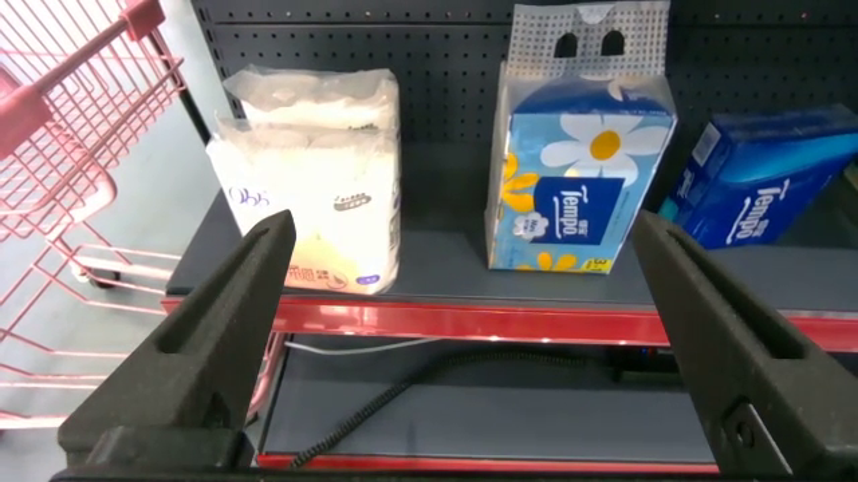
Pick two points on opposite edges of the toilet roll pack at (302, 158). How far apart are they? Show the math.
Actual span ≈ 22.8 cm
Endpoints: (302, 71), (302, 287)
Span in pixels = 287 - 71 = 216 px
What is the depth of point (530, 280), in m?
0.487
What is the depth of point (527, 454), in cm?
75.2
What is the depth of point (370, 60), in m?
0.578
